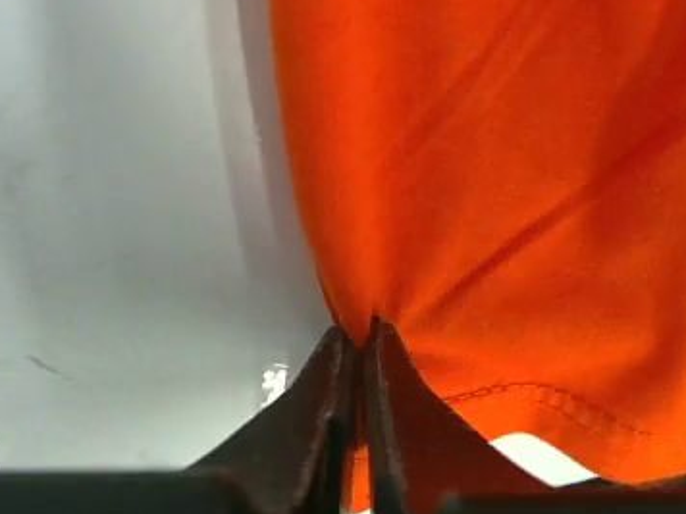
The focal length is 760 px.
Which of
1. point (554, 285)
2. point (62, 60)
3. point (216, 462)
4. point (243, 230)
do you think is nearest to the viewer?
point (216, 462)

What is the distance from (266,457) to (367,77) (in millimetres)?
67

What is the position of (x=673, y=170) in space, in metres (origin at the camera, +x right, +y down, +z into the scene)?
(0.065, -0.017, 0.145)

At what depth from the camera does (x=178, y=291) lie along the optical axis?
135 mm

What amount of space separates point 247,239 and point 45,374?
0.042m

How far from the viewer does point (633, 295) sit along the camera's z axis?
157 mm

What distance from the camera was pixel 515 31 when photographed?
131 millimetres

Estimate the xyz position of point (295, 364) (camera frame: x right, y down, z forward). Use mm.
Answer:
(-9, 22, 152)

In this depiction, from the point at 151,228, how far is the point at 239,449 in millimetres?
53

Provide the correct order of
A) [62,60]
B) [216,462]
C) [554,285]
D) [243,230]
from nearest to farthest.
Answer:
[216,462], [62,60], [243,230], [554,285]

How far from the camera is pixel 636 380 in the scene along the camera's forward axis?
0.164m

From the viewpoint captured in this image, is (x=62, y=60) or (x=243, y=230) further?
(x=243, y=230)

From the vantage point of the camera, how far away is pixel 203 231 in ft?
0.431

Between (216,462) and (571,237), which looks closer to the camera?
(216,462)

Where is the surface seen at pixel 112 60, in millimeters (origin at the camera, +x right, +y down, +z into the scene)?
(-34, -29, 113)

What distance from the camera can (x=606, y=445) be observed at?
171 millimetres

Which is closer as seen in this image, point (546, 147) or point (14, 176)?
point (14, 176)

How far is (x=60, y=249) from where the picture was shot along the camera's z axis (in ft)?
0.406

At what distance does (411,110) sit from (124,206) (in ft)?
0.168

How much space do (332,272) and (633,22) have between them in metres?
0.072

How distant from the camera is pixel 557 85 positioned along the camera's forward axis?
13.9 cm

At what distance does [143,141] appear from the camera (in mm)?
120

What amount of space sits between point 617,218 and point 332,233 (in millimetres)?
59
